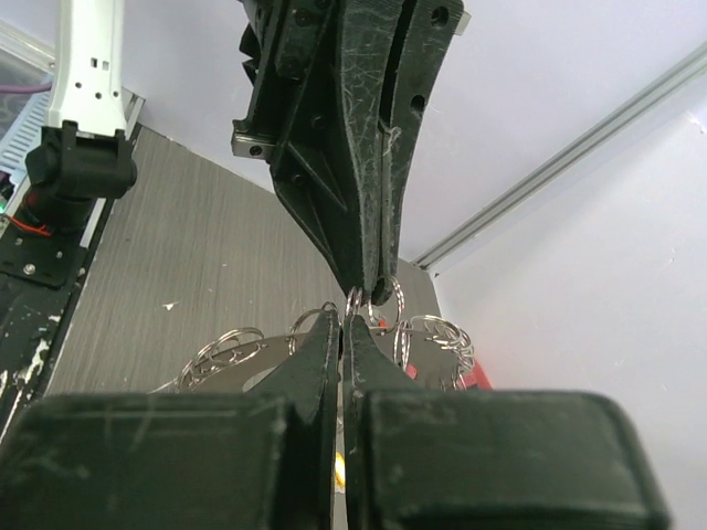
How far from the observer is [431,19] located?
0.162m

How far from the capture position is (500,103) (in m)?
0.801

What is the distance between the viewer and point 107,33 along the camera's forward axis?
415mm

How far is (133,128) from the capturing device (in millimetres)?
693

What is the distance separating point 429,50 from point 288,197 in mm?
85

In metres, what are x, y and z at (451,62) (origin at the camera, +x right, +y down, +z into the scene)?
(0.177, -0.354, 0.735)

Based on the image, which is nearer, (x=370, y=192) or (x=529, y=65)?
(x=370, y=192)

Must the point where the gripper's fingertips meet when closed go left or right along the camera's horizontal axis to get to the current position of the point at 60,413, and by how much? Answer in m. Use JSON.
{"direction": "left", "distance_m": 0.021}

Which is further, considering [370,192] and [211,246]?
[211,246]

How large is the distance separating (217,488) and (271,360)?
131 millimetres

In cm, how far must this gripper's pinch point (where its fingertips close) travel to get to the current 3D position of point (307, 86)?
9.4

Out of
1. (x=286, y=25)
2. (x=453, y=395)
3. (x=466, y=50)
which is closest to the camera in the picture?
(x=453, y=395)

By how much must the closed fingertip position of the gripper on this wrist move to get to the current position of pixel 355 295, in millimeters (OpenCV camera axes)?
(5, -8, 19)

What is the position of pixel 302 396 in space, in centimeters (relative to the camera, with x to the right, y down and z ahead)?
(-0.8, 2.3, 7.8)

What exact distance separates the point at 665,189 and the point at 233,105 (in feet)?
2.490

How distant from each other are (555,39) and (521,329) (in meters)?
0.523

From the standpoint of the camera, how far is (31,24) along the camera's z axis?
0.616 m

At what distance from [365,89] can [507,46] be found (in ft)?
2.269

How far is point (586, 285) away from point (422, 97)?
741 millimetres

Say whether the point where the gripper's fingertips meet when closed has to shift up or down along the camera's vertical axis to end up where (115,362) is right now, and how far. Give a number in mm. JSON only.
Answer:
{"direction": "down", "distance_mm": 85}

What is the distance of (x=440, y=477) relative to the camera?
31 mm

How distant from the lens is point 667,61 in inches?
30.03

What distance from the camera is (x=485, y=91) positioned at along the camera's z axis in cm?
78.0

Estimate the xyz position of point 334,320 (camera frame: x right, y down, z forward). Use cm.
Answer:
(-0.4, 1.6, 13.4)

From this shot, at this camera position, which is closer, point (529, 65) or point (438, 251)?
point (529, 65)

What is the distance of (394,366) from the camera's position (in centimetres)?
9.5

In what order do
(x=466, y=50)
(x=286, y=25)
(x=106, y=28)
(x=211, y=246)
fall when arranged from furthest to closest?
1. (x=466, y=50)
2. (x=211, y=246)
3. (x=106, y=28)
4. (x=286, y=25)
